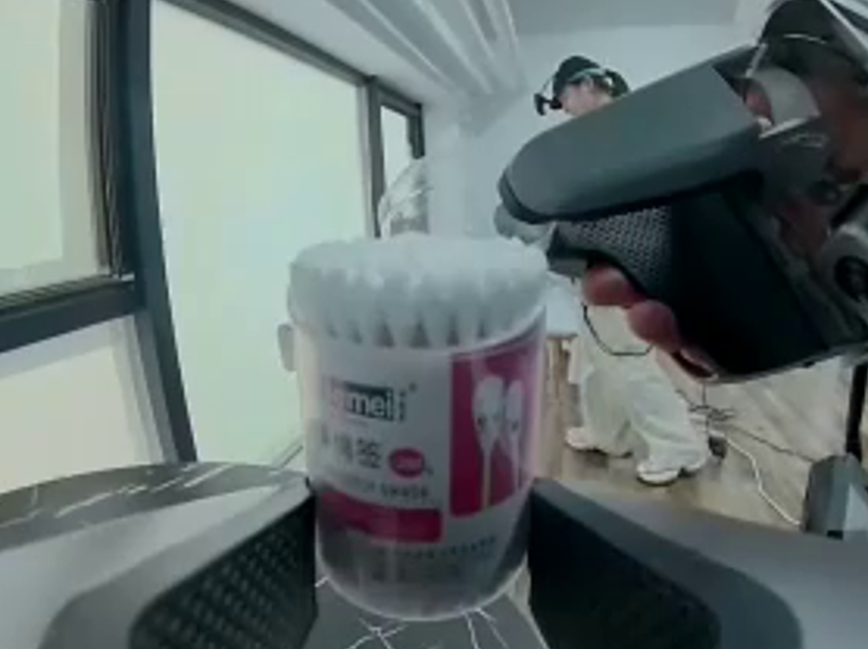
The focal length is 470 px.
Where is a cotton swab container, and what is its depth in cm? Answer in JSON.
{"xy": [423, 422], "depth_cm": 8.4}
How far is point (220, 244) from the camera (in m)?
1.514
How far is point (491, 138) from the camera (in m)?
4.291
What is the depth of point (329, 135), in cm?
230.1
